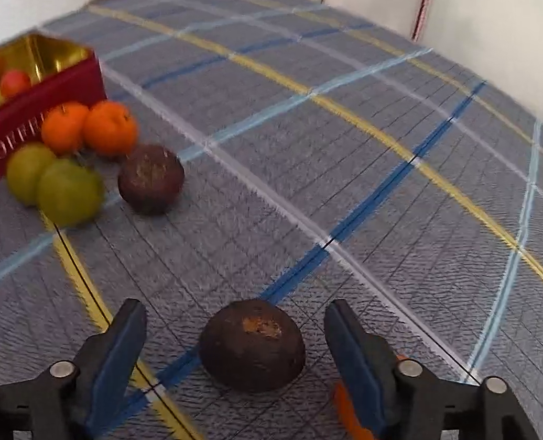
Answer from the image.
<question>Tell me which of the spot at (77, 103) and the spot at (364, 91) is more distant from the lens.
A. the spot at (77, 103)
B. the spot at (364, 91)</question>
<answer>B. the spot at (364, 91)</answer>
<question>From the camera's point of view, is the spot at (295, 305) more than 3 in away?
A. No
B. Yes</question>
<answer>B. Yes</answer>
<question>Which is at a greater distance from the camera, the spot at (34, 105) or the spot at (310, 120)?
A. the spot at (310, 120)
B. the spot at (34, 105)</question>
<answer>A. the spot at (310, 120)</answer>
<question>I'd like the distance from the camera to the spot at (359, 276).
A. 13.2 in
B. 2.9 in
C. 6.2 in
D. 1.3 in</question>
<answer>C. 6.2 in</answer>
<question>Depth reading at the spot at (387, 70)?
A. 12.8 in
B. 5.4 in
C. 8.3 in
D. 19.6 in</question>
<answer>A. 12.8 in</answer>
